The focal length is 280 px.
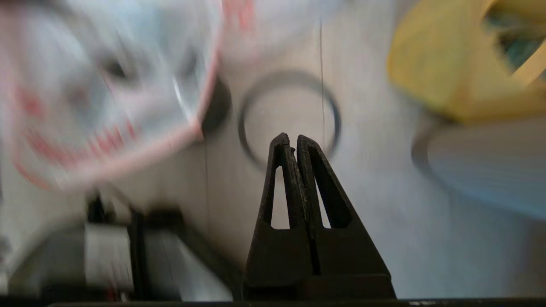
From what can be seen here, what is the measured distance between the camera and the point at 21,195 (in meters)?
0.766

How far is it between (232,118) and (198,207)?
0.822ft

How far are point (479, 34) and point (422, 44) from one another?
0.215 meters

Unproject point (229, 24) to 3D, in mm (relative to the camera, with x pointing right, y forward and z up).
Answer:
(-97, 616, 293)

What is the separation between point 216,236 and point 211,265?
214mm

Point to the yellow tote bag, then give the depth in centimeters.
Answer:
[447,64], 50.4 centimeters

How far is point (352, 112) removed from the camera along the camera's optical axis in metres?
0.678

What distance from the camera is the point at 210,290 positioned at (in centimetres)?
46.5

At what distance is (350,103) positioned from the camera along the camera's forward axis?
0.678m

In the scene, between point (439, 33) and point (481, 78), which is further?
point (439, 33)

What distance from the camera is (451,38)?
1.531ft

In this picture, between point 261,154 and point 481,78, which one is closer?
point 481,78

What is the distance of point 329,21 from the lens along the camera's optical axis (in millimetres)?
677

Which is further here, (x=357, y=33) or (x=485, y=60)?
(x=357, y=33)

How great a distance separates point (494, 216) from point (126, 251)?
798 mm

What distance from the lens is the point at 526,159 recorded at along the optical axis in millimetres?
339

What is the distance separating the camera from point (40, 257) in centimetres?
47.4

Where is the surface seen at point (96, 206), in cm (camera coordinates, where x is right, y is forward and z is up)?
(-32.5, 50.4, -9.5)
